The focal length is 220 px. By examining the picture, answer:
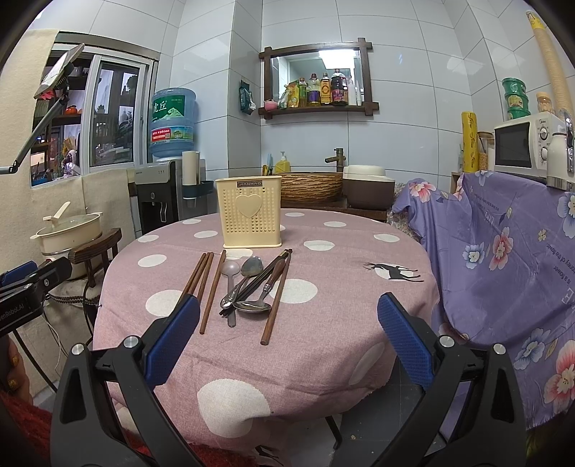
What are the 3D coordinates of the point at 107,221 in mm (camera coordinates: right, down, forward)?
(-942, -55, 868)

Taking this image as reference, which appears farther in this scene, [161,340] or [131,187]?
[131,187]

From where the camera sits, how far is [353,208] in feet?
2.996

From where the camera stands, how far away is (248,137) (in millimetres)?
1272

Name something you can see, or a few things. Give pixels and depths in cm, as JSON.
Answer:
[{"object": "dark brown wooden chopsticks", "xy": [205, 275], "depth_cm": 35.1}, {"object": "holder", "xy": [250, 217], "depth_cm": 47.0}]

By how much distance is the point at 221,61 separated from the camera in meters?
0.945

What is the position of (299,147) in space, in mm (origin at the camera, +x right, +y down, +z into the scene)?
(71, -545, 1361)

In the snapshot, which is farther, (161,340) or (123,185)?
(123,185)

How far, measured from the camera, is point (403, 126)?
111.1 centimetres

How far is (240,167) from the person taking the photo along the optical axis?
4.054ft

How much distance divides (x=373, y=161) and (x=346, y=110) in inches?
14.00

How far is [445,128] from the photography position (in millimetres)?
1012

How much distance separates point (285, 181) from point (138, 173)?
80.3 centimetres

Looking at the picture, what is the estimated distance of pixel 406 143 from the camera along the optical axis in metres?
1.139

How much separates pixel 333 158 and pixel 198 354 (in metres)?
1.204

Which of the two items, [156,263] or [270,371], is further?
[156,263]

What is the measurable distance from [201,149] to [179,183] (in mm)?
284

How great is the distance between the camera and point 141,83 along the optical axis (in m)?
0.893
